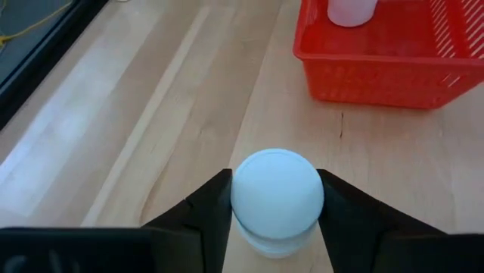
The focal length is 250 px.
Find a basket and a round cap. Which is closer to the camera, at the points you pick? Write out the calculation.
Basket: at (404, 61), depth: about 13.8 cm
Round cap: at (277, 194), depth: about 9.6 cm
Compare the depths: 9.6 < 13.8
Answer: round cap
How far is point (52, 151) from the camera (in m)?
0.22
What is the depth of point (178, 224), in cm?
6.1
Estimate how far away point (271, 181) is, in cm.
9.9
